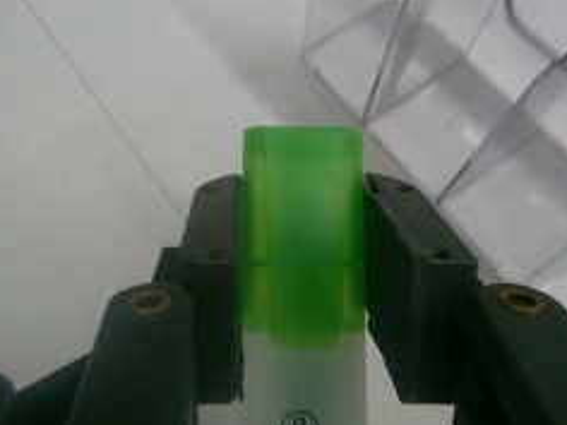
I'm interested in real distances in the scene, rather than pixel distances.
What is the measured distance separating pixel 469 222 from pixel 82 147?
14.7 centimetres

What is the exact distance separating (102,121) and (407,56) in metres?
0.126

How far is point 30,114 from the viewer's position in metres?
0.200

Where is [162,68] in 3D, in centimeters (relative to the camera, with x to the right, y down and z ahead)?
(-5.0, -5.9, 21.0)

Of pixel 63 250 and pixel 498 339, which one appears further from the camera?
pixel 63 250

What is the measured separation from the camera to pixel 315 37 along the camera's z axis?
21.8 centimetres

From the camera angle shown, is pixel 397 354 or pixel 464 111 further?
pixel 464 111

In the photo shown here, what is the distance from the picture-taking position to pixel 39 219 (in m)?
0.185

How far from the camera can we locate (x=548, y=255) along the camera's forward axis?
190 mm

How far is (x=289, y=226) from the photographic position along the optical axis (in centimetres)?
8.5

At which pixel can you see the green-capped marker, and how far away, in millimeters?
(301, 262), 84 millimeters

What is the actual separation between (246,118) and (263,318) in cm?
13.4

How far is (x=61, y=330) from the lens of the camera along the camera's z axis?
17.1 cm

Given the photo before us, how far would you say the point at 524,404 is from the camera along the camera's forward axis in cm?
5.6

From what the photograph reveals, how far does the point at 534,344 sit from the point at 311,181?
40 mm

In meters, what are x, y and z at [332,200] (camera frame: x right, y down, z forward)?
(0.008, -0.002, 0.087)

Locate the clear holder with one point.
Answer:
[520,82]

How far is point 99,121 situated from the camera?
0.657 feet

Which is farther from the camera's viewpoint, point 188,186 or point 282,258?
point 188,186
